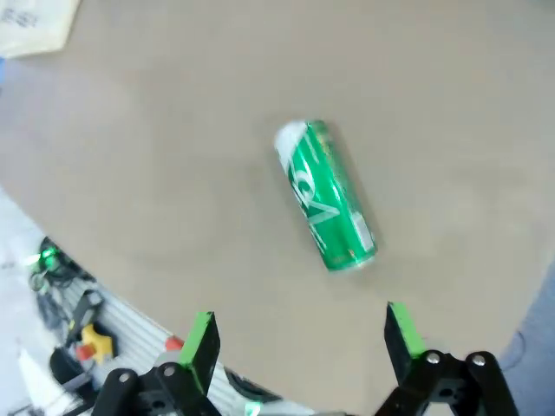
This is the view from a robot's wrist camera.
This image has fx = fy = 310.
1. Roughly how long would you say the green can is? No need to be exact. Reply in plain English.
At full length, the green can measures close to 14 centimetres.
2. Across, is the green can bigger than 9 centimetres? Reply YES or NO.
NO
